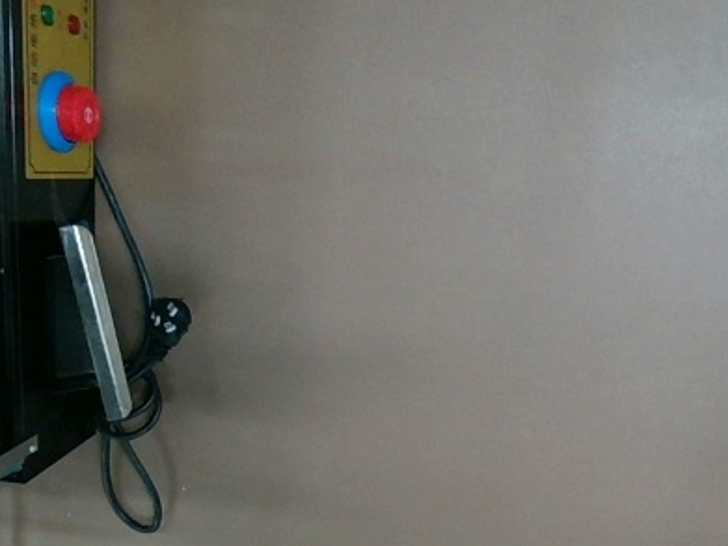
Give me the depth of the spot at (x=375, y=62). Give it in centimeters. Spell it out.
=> Fifty-nine centimetres.
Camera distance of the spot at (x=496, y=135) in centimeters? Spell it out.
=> Fifty-eight centimetres.
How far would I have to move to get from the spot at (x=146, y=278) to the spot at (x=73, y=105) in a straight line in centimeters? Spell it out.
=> Fifteen centimetres.
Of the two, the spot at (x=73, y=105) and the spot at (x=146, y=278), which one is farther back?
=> The spot at (x=146, y=278).
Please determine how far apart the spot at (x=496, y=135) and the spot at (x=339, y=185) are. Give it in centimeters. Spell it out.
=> Thirteen centimetres.
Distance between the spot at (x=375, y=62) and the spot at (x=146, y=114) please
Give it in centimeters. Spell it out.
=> Nineteen centimetres.
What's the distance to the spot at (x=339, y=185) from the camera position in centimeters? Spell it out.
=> Sixty centimetres.
